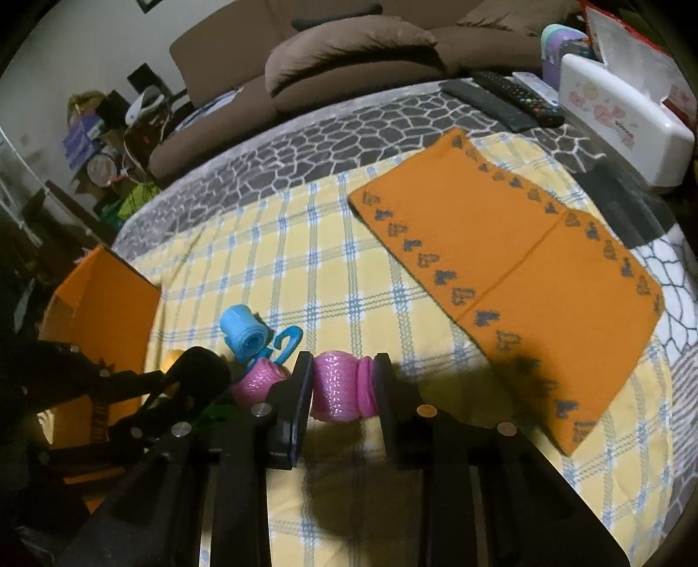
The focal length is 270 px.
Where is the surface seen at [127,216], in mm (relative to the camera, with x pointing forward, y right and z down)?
(983, -1075, -365)

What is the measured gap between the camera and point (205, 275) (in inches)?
9.35

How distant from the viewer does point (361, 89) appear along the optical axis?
637 mm

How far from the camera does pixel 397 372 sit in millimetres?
138

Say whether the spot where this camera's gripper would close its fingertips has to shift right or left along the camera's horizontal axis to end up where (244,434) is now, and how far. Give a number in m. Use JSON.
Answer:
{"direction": "left", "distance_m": 0.029}

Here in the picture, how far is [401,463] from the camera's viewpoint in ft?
0.214

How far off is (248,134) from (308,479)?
0.946 meters

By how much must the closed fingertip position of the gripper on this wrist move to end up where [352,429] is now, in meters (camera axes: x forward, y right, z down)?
(0.000, 0.004, 0.038)

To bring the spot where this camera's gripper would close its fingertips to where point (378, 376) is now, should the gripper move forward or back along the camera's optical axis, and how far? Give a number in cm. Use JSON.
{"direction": "back", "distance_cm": 2.6}

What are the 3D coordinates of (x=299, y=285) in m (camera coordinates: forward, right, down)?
(0.192, -0.031, -0.003)

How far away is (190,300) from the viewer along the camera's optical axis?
0.228 metres

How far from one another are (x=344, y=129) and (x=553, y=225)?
0.881 ft

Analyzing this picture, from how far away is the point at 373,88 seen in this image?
634 mm

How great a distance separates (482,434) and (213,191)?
0.398 metres

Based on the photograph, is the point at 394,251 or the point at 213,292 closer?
the point at 394,251

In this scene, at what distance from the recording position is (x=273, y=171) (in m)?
0.298

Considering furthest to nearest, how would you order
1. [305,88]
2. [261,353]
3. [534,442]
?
[305,88]
[261,353]
[534,442]

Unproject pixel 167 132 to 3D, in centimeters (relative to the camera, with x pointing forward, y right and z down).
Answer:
(87.4, -79.9, -71.5)

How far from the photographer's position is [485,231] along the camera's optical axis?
0.493ft

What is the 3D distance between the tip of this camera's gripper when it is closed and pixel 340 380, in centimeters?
1.8

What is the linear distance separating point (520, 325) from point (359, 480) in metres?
0.115

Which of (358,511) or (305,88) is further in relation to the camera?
(305,88)

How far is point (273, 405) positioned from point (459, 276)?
119mm

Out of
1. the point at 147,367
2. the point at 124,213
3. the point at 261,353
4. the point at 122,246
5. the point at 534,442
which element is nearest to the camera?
the point at 534,442

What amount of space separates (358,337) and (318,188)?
6.06 inches

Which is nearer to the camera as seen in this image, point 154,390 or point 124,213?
point 154,390

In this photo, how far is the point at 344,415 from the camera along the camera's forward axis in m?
0.109
